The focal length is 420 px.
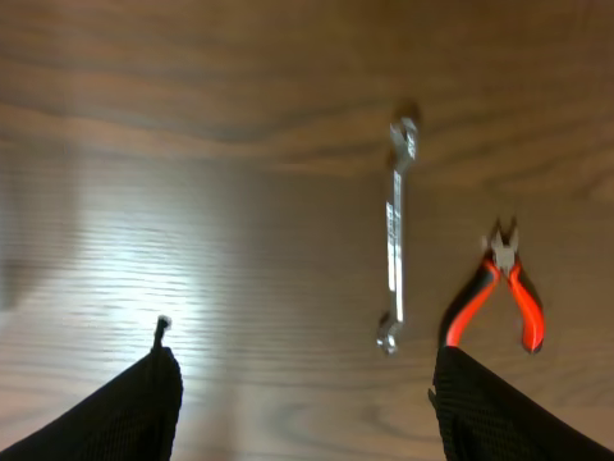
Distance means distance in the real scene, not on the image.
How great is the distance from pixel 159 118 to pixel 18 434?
26.0 cm

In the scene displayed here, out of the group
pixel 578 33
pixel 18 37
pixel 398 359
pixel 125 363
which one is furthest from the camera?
pixel 398 359

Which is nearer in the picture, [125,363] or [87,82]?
[87,82]

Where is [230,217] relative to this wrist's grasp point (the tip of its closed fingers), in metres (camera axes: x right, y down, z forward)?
(-0.048, -0.043, 0.169)

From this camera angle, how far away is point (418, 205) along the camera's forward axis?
0.274 meters

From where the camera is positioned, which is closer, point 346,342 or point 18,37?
point 18,37

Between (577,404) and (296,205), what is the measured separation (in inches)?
11.80

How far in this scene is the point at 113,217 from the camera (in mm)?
256

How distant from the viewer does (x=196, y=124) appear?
0.242 meters

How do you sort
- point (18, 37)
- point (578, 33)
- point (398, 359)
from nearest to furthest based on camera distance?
point (18, 37) → point (578, 33) → point (398, 359)

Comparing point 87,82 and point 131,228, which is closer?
point 87,82

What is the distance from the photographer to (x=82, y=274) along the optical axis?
0.875 feet

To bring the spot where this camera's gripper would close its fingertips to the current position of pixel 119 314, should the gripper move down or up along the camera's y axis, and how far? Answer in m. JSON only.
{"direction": "down", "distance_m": 0.022}

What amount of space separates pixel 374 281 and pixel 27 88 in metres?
0.240

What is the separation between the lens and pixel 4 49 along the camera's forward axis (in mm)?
219

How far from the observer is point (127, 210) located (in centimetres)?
25.6

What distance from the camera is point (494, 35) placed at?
0.794 ft

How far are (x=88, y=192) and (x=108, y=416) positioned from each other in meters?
0.219

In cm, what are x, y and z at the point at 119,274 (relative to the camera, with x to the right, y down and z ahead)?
(-12.2, 2.9, 26.9)

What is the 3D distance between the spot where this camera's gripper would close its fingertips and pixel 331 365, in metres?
0.227

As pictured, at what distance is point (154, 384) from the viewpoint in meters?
0.079

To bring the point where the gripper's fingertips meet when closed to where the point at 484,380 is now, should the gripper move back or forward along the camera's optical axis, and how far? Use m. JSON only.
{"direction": "back", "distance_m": 0.021}

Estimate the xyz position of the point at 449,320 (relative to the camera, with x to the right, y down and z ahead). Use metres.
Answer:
(0.105, 0.067, 0.307)

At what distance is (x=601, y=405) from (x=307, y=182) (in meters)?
0.324

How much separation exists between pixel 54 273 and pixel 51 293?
15mm

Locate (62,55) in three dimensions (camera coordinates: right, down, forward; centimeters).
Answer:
(-13.4, -9.5, 22.3)

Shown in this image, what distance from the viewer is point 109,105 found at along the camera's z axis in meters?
0.234
